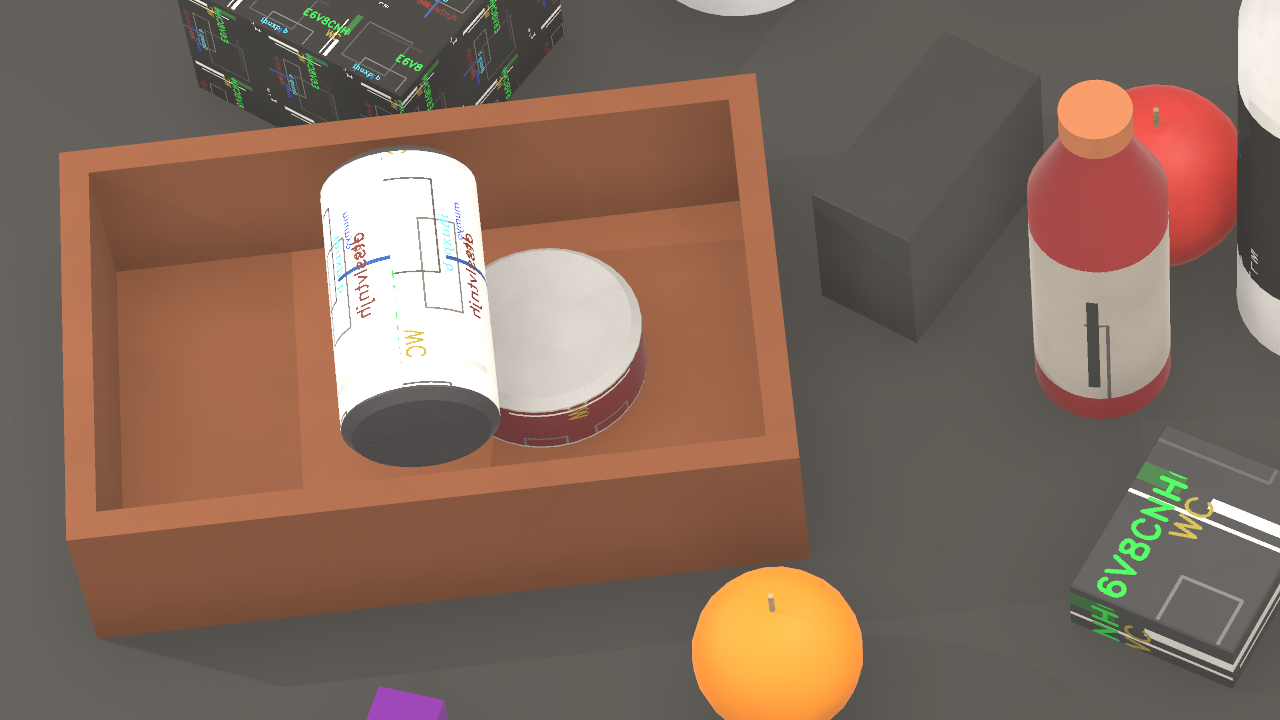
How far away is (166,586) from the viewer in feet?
7.316

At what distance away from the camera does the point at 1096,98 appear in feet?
7.067

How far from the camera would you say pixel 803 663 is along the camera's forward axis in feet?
7.070

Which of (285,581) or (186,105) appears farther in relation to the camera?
(186,105)

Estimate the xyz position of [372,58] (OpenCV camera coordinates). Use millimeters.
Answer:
(-115, -130, 2326)

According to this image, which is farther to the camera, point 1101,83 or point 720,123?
point 720,123

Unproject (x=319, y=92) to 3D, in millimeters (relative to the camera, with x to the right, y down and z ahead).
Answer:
(-140, -117, 2356)

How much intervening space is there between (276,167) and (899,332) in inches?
10.86

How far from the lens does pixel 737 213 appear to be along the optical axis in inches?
92.64

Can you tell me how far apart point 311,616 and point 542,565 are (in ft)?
0.330

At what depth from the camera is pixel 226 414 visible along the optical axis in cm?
231.5

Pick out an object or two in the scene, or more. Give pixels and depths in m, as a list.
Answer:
- box (1188,559): 2.200 m
- can (562,346): 2.277 m

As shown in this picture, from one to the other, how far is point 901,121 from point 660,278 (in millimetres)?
132

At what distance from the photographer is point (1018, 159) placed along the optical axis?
231.5 cm

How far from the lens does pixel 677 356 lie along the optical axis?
2.312m

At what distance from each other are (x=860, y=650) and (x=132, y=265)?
394 millimetres

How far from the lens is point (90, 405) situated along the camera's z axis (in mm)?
2235
